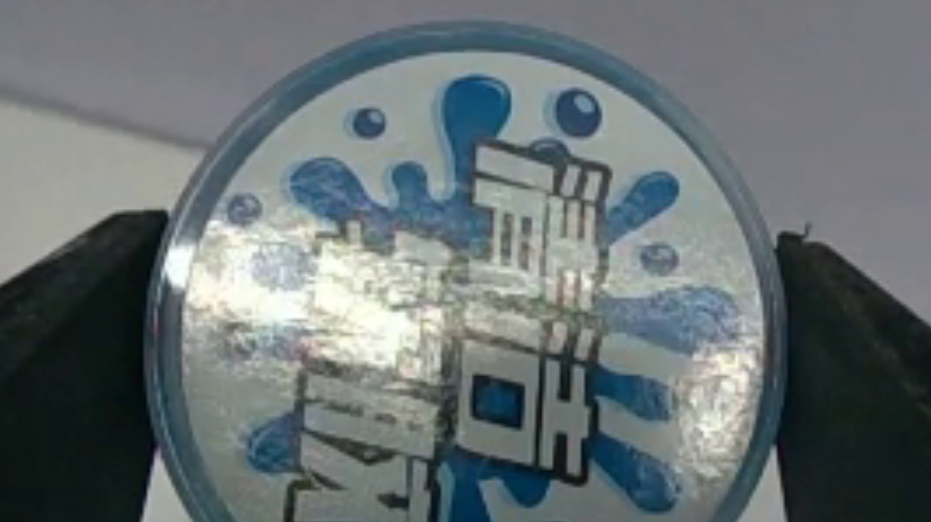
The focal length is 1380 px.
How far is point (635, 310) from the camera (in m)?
0.132
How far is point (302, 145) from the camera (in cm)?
13.5
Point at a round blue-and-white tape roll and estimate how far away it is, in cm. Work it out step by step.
Location: (467, 289)
Edges: (152, 346), (782, 346)
Apparent span = 782 - 152 = 630 px
Actual span ≈ 6.0 cm
Distance from the camera = focal length × actual span / apparent span = 1380 × 6.0 / 630 = 13.1 cm
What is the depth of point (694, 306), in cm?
13.2
